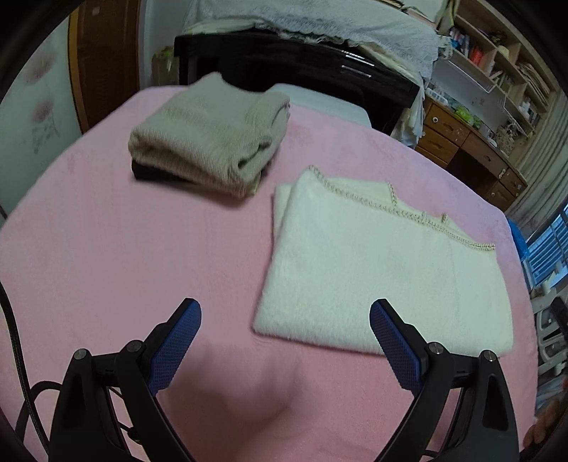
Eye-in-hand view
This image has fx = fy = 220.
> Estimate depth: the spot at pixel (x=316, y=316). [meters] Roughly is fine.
Roughly 0.27 meters.
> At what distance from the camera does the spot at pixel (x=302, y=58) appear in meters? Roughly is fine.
0.90 meters, roughly.
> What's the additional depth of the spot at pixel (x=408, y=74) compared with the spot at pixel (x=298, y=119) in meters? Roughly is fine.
Roughly 0.19 meters.
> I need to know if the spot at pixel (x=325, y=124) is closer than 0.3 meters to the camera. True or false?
false
